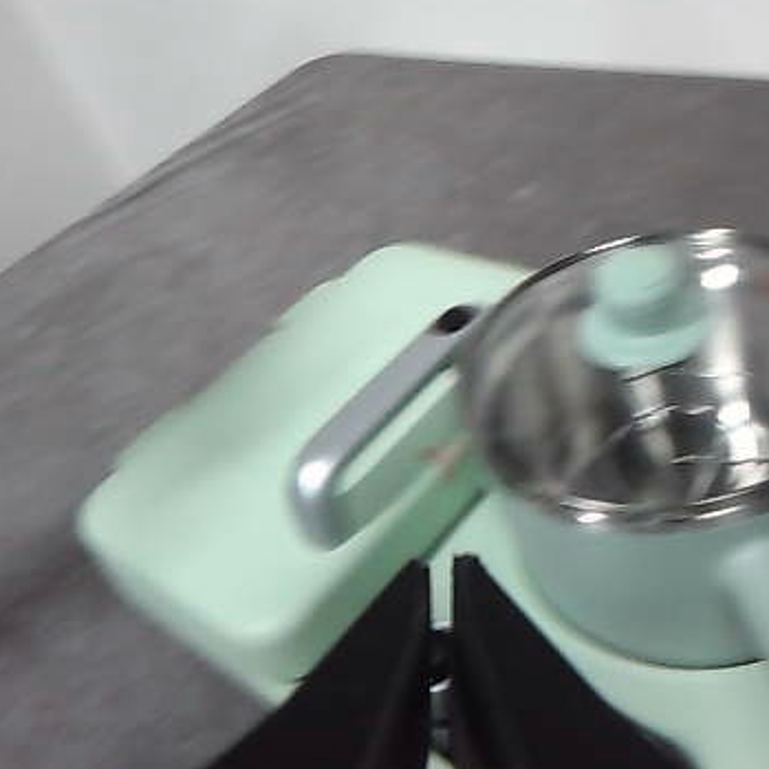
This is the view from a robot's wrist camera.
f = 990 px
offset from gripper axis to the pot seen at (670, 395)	right by 95 mm, then down by 89 mm
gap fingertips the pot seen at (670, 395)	295 mm
